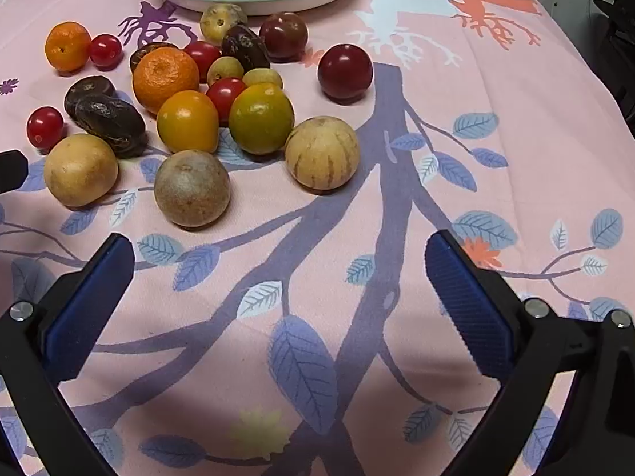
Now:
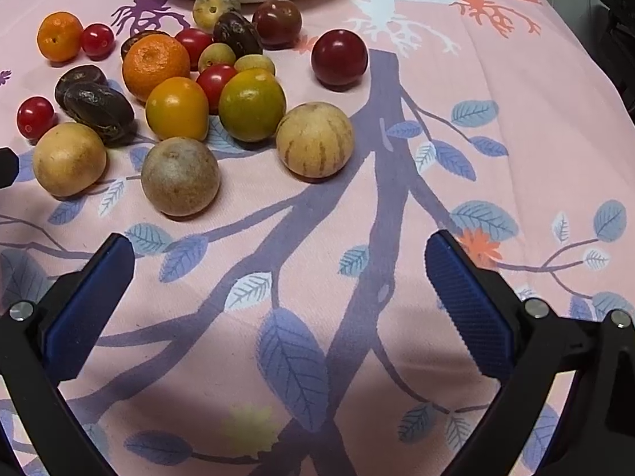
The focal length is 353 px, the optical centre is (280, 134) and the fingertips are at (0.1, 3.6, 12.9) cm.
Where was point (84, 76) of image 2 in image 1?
[93, 87]
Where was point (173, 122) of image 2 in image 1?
[184, 134]
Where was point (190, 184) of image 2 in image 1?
[202, 196]
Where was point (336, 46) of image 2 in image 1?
[342, 60]
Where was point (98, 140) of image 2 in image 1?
[109, 151]
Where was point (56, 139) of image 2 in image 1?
[68, 150]
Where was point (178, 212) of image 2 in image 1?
[190, 223]
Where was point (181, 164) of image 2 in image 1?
[194, 177]
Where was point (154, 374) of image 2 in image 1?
[167, 380]
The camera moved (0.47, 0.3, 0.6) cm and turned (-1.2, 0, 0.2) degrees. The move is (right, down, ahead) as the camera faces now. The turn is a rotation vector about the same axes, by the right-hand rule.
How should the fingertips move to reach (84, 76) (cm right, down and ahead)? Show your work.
In image 1: (93, 87)
Lens distortion: too large to triangulate
Estimated depth ≈ 22.5 cm
Right of the camera ≈ -14.3 cm
Down from the camera ≈ -4.3 cm
From the fingertips = (right, down, depth) − fingertips = (-14.3, -4.3, 22.5) − (0.1, 3.6, 12.9) = (-14.4, -7.9, 9.6) cm
Is that point where the fingertips would close? no
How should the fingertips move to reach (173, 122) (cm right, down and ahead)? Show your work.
In image 1: (184, 134)
Lens distortion: too large to triangulate
Estimated depth ≈ 18.8 cm
Right of the camera ≈ -5.9 cm
Down from the camera ≈ -0.7 cm
From the fingertips = (right, down, depth) − fingertips = (-5.9, -0.7, 18.8) − (0.1, 3.6, 12.9) = (-6.0, -4.3, 5.9) cm
Is that point where the fingertips would close? no
